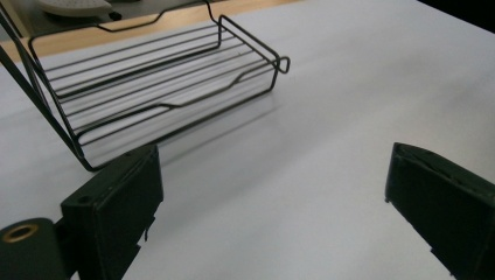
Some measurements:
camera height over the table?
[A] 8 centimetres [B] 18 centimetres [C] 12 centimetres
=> B
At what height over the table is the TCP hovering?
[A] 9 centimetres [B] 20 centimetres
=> A
